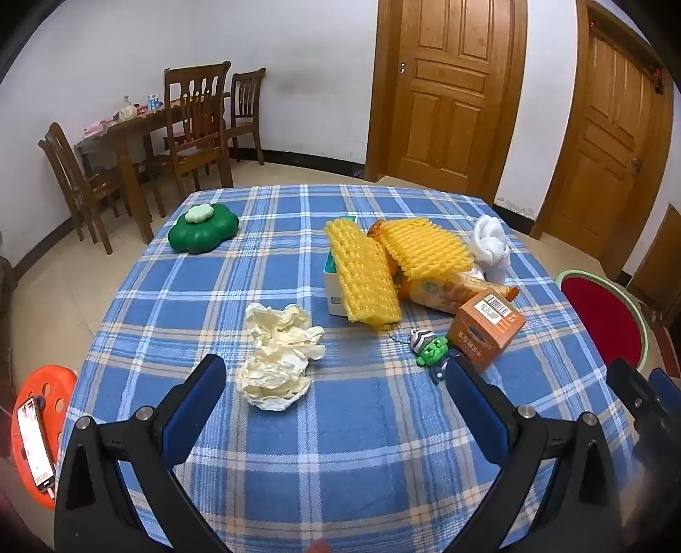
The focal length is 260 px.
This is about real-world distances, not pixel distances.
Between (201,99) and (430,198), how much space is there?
1.297 metres

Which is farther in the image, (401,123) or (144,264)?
(401,123)

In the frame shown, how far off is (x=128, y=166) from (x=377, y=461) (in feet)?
4.836

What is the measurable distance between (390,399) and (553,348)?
187mm

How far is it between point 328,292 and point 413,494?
0.163 m

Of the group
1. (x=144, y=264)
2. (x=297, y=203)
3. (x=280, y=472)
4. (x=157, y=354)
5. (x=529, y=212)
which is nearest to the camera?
(x=280, y=472)

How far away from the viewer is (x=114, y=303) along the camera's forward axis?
0.214 meters

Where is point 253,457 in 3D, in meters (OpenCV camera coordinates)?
(-0.054, 0.113, 0.134)

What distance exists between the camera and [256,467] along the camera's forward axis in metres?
0.129

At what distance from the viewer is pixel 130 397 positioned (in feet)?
0.483

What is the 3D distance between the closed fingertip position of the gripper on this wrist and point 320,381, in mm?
63

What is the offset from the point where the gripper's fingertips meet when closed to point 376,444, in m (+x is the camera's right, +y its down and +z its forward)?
(0.025, 0.071, 0.015)

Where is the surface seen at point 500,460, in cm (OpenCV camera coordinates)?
(4.7, 5.2, 5.1)

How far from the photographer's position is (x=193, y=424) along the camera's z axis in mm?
71

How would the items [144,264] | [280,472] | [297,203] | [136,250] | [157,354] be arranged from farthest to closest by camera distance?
1. [136,250]
2. [297,203]
3. [144,264]
4. [157,354]
5. [280,472]

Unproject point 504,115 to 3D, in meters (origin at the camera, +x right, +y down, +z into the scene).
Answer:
(1.043, -1.043, 1.136)

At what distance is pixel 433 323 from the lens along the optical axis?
222 millimetres

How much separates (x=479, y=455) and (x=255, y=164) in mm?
2516

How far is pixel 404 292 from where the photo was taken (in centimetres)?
23.5

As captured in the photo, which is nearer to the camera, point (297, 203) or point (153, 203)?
point (297, 203)

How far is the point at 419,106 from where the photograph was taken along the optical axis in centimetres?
153.2

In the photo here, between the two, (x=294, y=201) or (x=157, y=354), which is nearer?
(x=157, y=354)

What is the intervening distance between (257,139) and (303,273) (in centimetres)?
219.1

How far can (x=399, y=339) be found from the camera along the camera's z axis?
8.23 inches

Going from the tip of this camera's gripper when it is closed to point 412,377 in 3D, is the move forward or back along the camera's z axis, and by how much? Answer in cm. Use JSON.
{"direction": "forward", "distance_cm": 5.3}

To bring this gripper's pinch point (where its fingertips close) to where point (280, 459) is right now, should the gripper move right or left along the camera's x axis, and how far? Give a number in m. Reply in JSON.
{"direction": "left", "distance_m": 0.036}

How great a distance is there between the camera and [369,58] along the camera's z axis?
127.5cm
